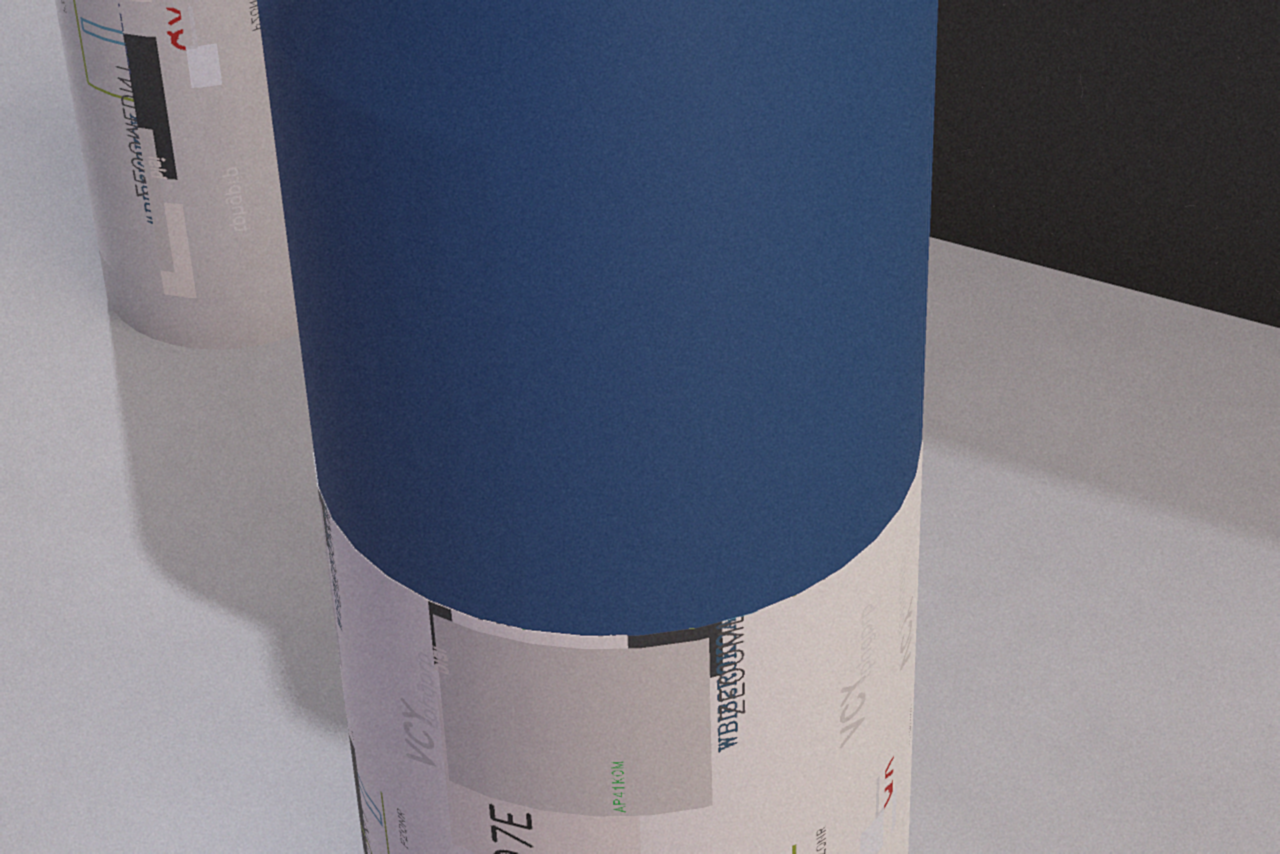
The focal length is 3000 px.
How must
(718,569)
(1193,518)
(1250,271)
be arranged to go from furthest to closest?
(1250,271)
(1193,518)
(718,569)

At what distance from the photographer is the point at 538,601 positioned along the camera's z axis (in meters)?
0.399

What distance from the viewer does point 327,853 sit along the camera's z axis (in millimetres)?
584

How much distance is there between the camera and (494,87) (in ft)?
1.159

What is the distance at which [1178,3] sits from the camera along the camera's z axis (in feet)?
2.195

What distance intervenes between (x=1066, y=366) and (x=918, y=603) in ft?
0.297

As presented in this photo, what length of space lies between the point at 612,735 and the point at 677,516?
0.040 meters

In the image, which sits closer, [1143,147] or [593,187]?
[593,187]

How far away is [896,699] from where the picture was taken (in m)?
0.444

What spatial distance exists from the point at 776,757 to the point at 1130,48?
30.5 cm

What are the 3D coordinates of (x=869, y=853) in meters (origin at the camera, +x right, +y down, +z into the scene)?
(0.035, 0.064, 0.454)

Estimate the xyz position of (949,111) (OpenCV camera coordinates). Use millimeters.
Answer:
(74, -75, 716)

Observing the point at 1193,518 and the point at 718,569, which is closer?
the point at 718,569

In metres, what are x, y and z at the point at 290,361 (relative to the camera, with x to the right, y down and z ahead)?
(-0.082, -0.015, 0.709)

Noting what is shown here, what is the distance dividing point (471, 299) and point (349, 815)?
243 millimetres

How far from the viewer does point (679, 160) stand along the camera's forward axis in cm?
35.5

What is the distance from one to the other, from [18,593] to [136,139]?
0.108 metres

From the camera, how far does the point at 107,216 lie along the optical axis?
0.703 metres

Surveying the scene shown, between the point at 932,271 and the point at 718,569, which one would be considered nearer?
the point at 718,569

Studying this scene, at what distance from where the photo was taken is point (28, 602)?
644 millimetres

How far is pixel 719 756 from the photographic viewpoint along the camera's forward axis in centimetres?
41.8

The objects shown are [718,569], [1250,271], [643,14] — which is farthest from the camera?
[1250,271]

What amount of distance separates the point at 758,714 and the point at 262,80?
0.982ft
